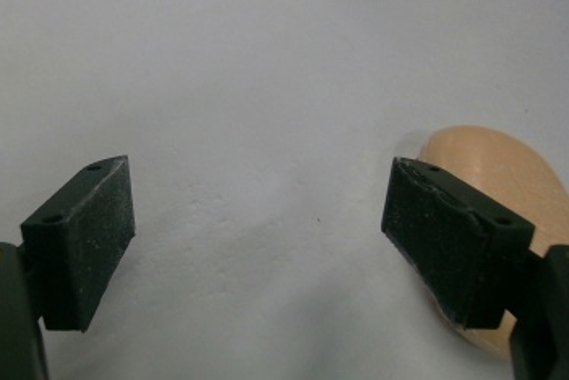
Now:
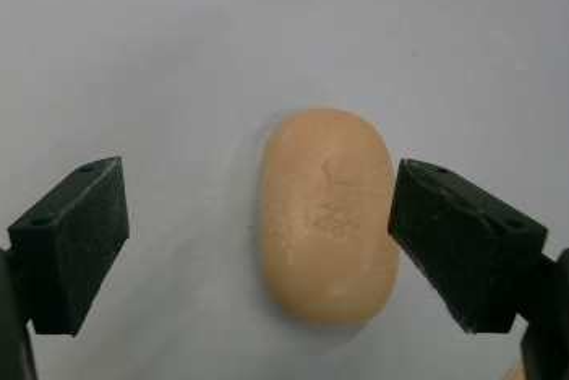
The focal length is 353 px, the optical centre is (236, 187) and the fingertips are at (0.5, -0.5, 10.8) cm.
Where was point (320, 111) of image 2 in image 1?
[469, 125]
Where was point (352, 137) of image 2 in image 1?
[514, 150]
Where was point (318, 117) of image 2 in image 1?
[472, 129]
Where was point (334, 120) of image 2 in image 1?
[490, 134]
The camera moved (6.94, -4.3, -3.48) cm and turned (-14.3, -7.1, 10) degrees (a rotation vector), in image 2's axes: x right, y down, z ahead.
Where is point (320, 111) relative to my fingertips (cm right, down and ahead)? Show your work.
In image 1: (469, 125)
Lens distortion: small
Without the rotation = (469, 125) rotated by (14.3, 7.1, -10) degrees = (541, -38)
Shift in x = 541 − 320 = 221 px
Pixels from centre = 541 − 236 = 305 px
Depth = (focal length × move right − pixels from centre × move ahead) / shift = (353 × 6.94 − 305 × (-3.48)) / 221 = (2449.82 − (-1061.4)) / 221 = 3511.22 / 221 = 15.9 cm
Right of the camera = (x − centre x) × depth / focal length = (320 − 236) × 15.9 / 353 = 3.8 cm
Down from the camera = (y − centre y) × depth / focal length = (111 − 187) × 15.9 / 353 = -3.4 cm
From the fingertips = (right, down, depth) − fingertips = (3.8, -3.4, 15.9) − (0.5, -0.5, 10.8) = (3.3, -2.9, 5.1) cm
Between the fingers? no
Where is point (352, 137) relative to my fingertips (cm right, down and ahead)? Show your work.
In image 1: (514, 150)
Lens distortion: small
Without the rotation = (514, 150) rotated by (14.3, 7.1, -10) degrees = (600, -18)
Shift in x = 600 − 352 = 248 px
Pixels from centre = 600 − 236 = 364 px
Depth = (focal length × move right − pixels from centre × move ahead) / shift = (353 × 6.94 − 364 × (-3.48)) / 248 = (2449.82 − (-1266.72)) / 248 = 3716.54 / 248 = 15.0 cm
Right of the camera = (x − centre x) × depth / focal length = (352 − 236) × 15.0 / 353 = 4.9 cm
Down from the camera = (y − centre y) × depth / focal length = (137 − 187) × 15.0 / 353 = -2.1 cm
From the fingertips = (right, down, depth) − fingertips = (4.9, -2.1, 15.0) − (0.5, -0.5, 10.8) = (4.4, -1.6, 4.2) cm
Between the fingers? no
